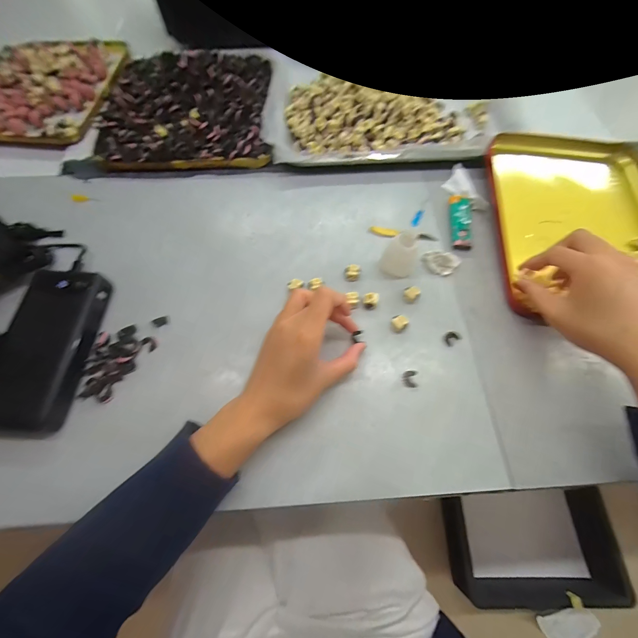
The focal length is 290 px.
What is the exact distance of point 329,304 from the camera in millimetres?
242

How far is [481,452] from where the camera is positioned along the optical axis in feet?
0.874

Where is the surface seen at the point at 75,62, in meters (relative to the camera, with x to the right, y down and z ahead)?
(-0.378, -0.398, 0.455)

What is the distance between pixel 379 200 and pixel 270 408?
0.955 feet

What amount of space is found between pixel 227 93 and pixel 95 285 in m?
0.344

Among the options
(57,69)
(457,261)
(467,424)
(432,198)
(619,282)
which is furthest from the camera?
(57,69)

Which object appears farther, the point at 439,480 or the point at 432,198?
the point at 432,198

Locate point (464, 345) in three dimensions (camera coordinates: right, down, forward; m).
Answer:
(0.152, 0.027, 0.305)

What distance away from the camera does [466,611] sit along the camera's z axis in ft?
2.546

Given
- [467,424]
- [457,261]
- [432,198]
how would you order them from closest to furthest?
1. [467,424]
2. [457,261]
3. [432,198]

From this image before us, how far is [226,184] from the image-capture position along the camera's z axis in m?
0.393

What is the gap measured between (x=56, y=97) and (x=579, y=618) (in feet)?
5.153

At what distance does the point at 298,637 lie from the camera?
302 mm

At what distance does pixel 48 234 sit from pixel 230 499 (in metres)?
0.362

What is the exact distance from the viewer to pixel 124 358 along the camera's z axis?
286 millimetres

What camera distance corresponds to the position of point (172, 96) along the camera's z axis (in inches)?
17.32

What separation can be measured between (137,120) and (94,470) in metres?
0.457

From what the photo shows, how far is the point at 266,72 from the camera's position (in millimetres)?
450

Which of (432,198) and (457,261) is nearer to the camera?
(457,261)

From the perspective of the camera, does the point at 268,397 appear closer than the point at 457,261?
Yes

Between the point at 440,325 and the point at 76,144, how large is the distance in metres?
0.529

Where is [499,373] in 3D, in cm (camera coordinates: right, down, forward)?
(18.3, 5.5, 29.7)

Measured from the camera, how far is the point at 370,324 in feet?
1.031
